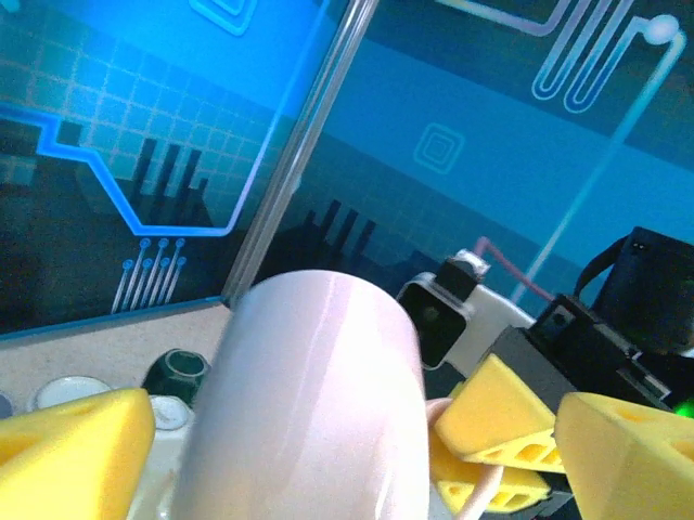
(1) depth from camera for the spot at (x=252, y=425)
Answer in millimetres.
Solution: Roughly 101 mm from the viewpoint.
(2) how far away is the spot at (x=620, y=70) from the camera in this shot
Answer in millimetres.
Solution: Depth: 626 mm.
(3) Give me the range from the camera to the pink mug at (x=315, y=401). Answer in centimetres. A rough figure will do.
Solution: The depth is 11 cm.
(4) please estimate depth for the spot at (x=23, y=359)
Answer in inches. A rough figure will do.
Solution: Looks like 21 in.
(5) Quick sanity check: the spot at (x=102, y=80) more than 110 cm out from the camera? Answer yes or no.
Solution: No.
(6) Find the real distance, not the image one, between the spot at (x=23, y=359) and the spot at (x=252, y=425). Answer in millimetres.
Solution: Around 580 mm.
